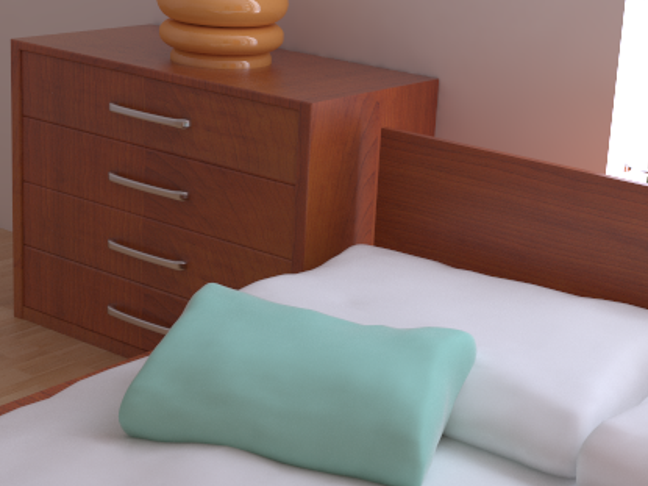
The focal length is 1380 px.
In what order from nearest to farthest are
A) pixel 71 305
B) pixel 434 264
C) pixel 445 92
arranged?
pixel 434 264 < pixel 445 92 < pixel 71 305

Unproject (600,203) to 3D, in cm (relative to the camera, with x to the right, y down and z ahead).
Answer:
(47, -7, 233)

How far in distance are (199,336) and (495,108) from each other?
1055 millimetres

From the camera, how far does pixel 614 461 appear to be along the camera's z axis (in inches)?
67.7

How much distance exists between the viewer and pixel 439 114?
9.19 feet

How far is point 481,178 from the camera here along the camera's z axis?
2467 millimetres

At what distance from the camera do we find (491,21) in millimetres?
2680

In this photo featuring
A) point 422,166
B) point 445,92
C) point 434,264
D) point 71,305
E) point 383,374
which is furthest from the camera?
point 71,305

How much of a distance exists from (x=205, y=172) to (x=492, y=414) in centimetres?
99

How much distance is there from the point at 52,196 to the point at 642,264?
130 centimetres

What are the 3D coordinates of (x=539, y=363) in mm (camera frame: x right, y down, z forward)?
(310, 172, 1976)

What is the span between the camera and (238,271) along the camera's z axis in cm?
267

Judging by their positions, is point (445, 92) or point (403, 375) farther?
point (445, 92)

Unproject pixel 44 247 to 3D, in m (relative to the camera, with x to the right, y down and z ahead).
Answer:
(-0.60, 0.01, 3.02)

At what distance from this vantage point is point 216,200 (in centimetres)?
267

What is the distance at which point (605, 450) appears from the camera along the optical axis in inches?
68.2

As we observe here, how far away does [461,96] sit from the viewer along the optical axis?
2.76 meters

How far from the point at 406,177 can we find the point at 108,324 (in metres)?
0.77

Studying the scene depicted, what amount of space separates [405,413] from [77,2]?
196 centimetres

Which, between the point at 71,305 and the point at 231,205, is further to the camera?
the point at 71,305

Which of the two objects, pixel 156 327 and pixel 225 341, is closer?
pixel 225 341

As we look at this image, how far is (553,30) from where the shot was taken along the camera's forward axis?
102 inches

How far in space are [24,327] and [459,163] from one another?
3.66 ft
